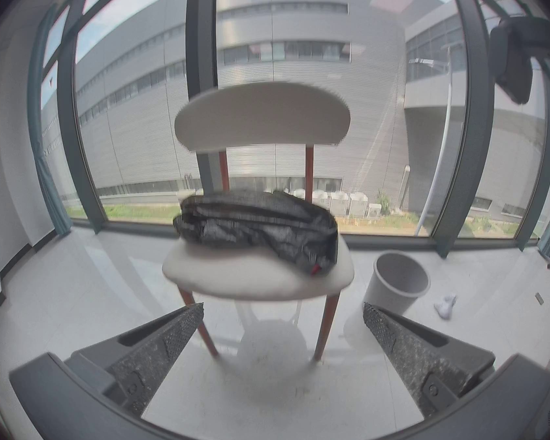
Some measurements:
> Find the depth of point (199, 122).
382 millimetres
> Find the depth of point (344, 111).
368 millimetres
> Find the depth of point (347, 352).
485 millimetres
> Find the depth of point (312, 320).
613 millimetres
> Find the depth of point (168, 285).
771 millimetres
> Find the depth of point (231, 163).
903 millimetres
